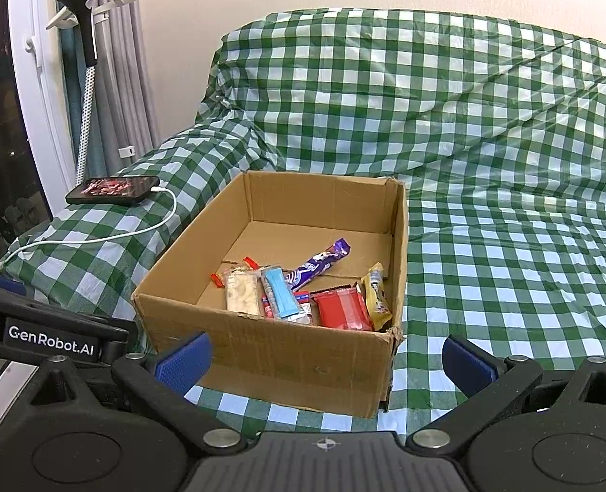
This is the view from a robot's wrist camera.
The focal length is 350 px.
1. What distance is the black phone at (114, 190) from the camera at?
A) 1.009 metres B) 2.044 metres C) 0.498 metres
C
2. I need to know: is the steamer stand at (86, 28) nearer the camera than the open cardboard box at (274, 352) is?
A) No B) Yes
A
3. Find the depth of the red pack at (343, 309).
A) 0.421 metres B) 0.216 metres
A
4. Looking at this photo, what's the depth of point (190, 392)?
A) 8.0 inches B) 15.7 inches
B
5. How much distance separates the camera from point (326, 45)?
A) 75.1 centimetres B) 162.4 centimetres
A
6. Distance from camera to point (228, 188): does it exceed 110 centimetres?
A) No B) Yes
A
